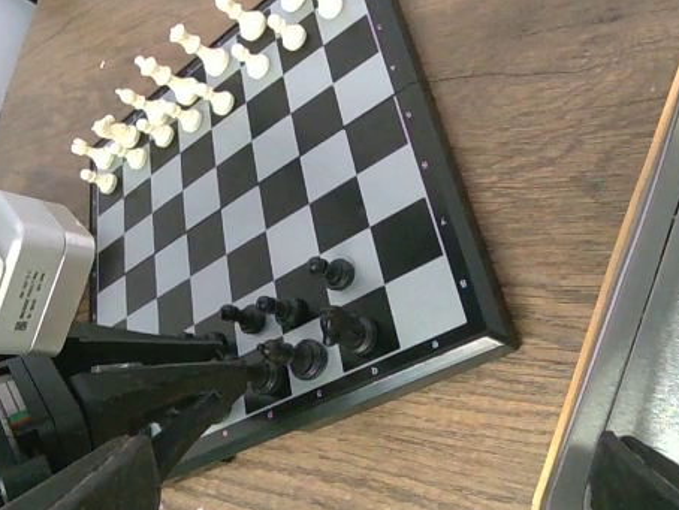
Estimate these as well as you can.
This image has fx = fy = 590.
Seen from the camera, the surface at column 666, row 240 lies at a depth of 21.2 cm.
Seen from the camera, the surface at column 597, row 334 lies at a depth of 16.7 cm.
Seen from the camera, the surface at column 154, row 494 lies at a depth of 9.7 cm.
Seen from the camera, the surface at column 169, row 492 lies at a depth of 33.9 cm.
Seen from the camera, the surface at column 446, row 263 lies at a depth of 25.2 cm.
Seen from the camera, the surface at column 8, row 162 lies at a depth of 63.0 cm.
